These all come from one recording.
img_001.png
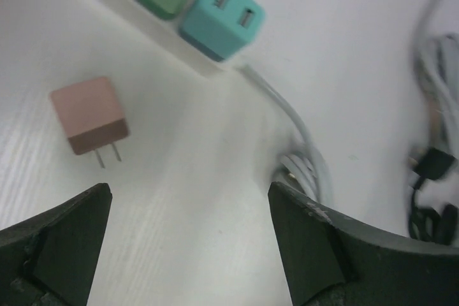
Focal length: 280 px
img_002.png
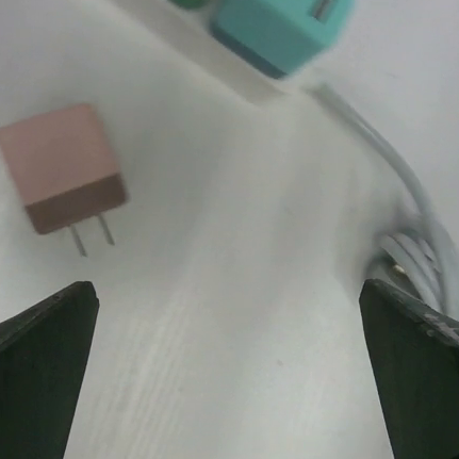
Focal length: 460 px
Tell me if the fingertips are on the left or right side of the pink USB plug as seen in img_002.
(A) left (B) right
(B)
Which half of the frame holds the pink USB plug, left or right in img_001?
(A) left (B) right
(A)
